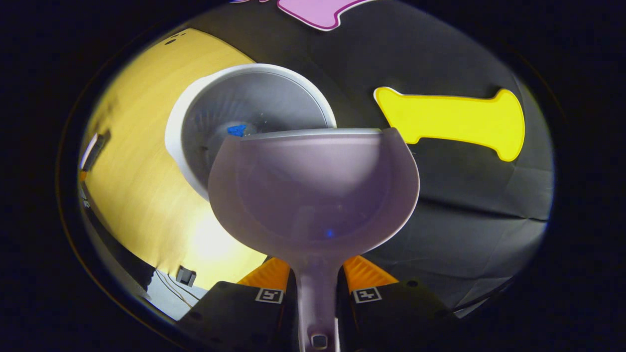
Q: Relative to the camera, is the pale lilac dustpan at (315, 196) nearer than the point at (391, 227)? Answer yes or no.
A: no
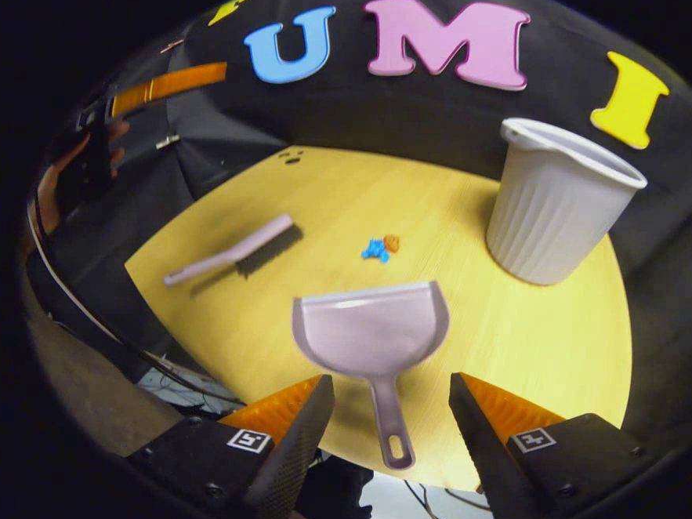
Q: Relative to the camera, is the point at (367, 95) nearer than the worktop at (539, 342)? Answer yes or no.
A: no
